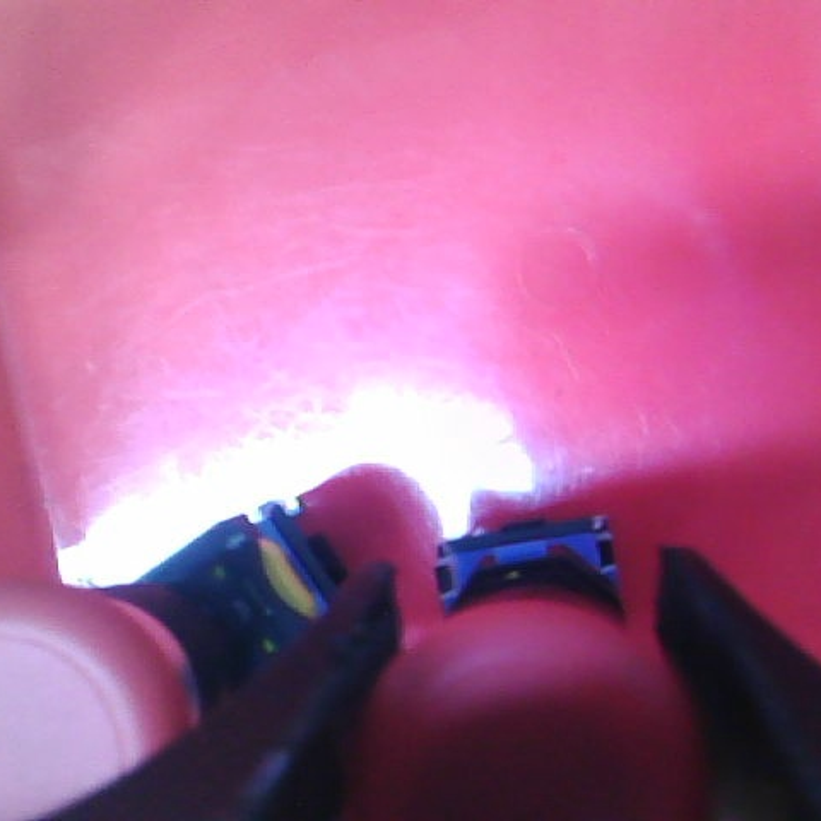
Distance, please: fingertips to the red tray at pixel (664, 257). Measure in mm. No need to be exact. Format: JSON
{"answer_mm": 76}

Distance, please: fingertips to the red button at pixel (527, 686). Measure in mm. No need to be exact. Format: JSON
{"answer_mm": 33}

